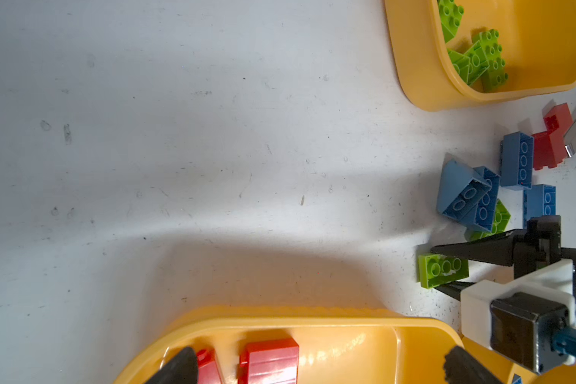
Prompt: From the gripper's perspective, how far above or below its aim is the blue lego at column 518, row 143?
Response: That's 18 mm up, gripper frame.

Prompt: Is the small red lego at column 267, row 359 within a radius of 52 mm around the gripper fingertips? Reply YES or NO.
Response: NO

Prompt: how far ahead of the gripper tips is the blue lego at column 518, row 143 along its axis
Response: 253 mm along the approach axis.

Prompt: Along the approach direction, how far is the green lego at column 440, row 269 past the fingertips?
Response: Roughly 151 mm ahead of the tips.

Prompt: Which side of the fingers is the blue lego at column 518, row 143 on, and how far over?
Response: Maybe 246 mm to the right.

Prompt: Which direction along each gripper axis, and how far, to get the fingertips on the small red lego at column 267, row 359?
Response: Shift 38 mm to the left, 86 mm down and 61 mm forward.

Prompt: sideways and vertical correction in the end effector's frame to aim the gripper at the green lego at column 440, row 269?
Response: The sideways and vertical offset from the gripper's axis to the green lego at column 440, row 269 is 126 mm to the right and 81 mm down.

